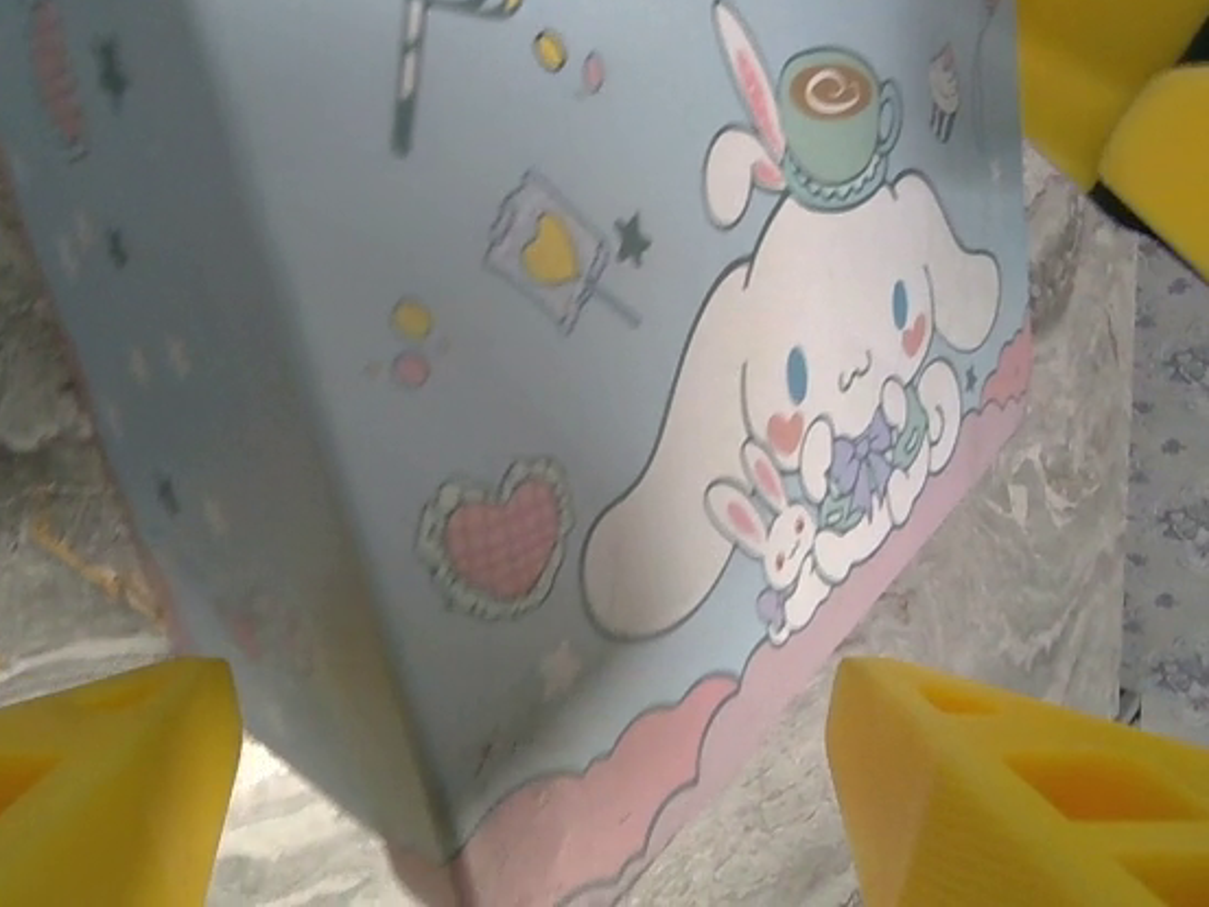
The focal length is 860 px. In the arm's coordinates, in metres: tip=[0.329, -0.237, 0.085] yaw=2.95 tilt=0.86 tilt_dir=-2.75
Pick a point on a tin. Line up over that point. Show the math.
Tin: pixel (466, 296)
Going straight down, the gripper lands at: (532, 706)
Gap right in the picture ≈ -0.014 m
Gap up in the picture ≈ 0.043 m
Picture right, in the arm's axes = (cos(yaw), sin(yaw)) = (cos(2.95), sin(2.95)) = (-0.982, 0.190)
Picture up, in the arm's axes = (-sin(yaw), cos(yaw)) = (-0.190, -0.982)
Move = gap right × picture right + gap up × picture up = -0.014 × (-0.982, 0.190) + 0.043 × (-0.190, -0.982) = (0.006, -0.045) m
Target = tip + move = (0.329, -0.237) + (0.006, -0.045) = (0.335, -0.282) m
Length of the move = √(0.006² + (-0.045)²) = 0.045 m
Already lined up (within 0.02 m)? 0.045 ≥ 0.02, so no
